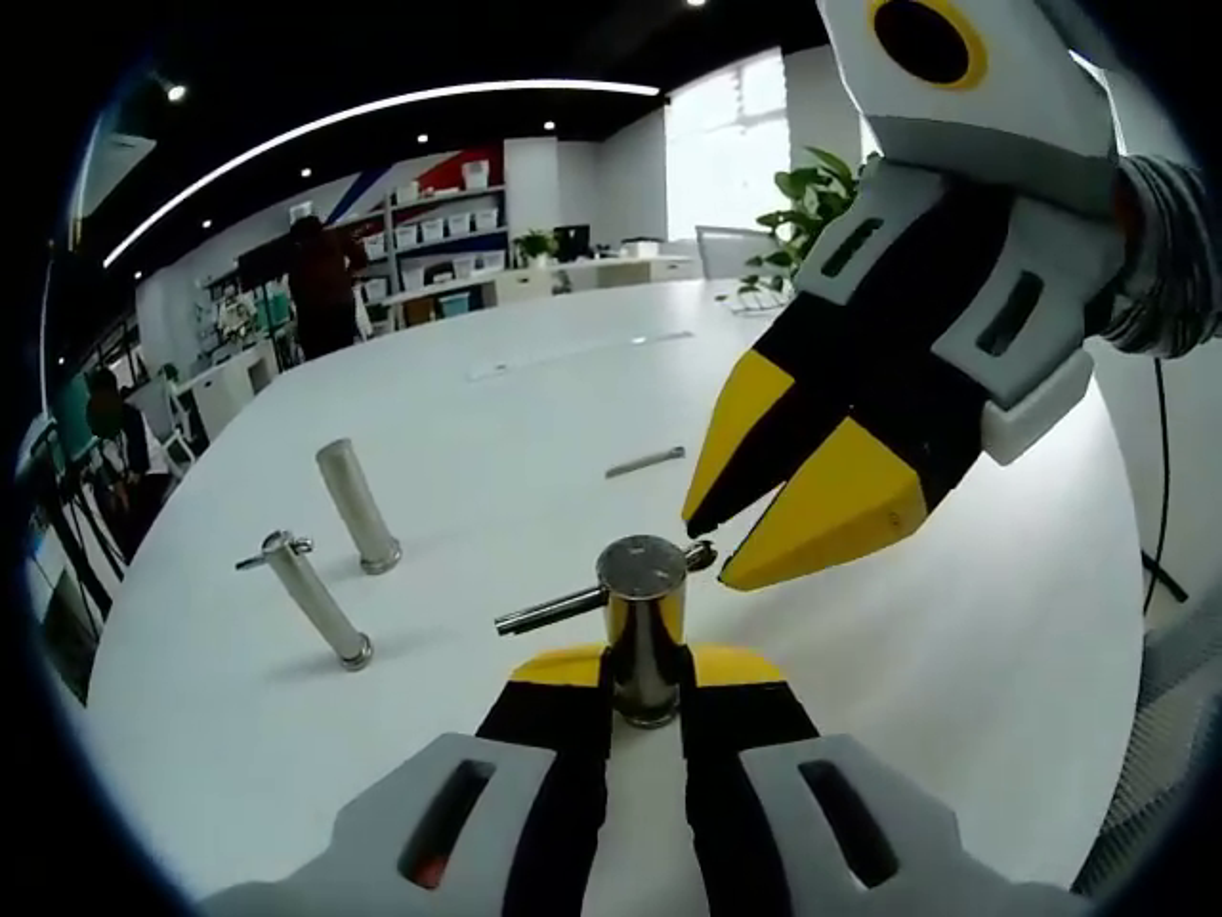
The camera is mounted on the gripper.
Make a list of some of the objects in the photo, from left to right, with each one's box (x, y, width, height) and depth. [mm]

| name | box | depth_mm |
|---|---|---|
| grey shelving unit | [332, 183, 178, 113] | 3704 |
| white storage bin | [363, 277, 25, 27] | 3744 |
| white desk | [380, 256, 315, 53] | 3528 |
| white storage bin | [395, 224, 25, 26] | 3632 |
| white storage bin | [401, 267, 23, 23] | 3913 |
| white storage bin | [420, 218, 27, 25] | 3748 |
| white storage bin | [447, 212, 25, 25] | 3867 |
| white storage bin | [462, 160, 29, 29] | 3686 |
| white storage bin | [477, 250, 29, 23] | 4243 |
| green potted plant | [514, 229, 44, 38] | 2831 |
| black computer monitor | [554, 225, 36, 37] | 3182 |
| green potted plant | [737, 147, 122, 147] | 604 |

